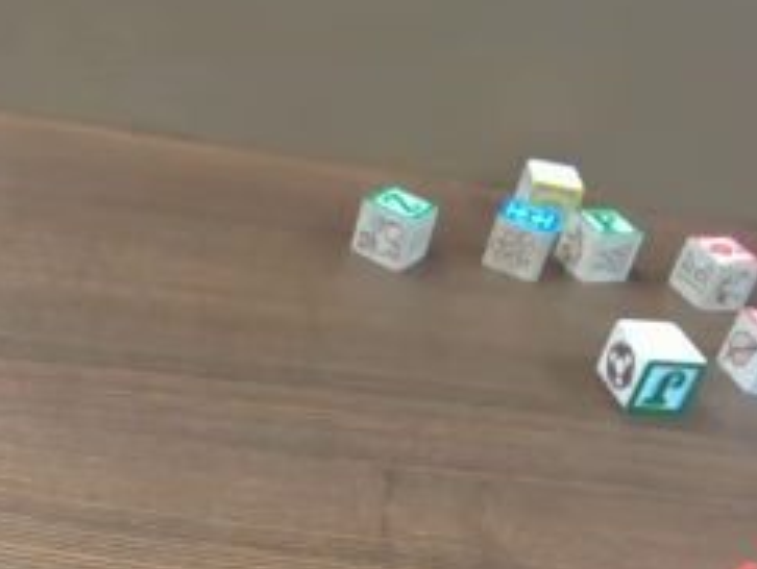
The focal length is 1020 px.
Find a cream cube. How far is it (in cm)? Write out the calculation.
Location: (714, 276)
Opposite edges: (698, 307), (733, 237)
Span in pixels = √((733 − 698)² + (307 − 237)²) = 78 px
Actual span ≈ 4.2 cm
Distance from the camera = focal length × actual span ÷ span in pixels = 1020 × 4.2 ÷ 78 = 54.9 cm
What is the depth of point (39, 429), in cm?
37.7
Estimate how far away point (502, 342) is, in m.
0.481
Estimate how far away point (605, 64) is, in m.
0.596
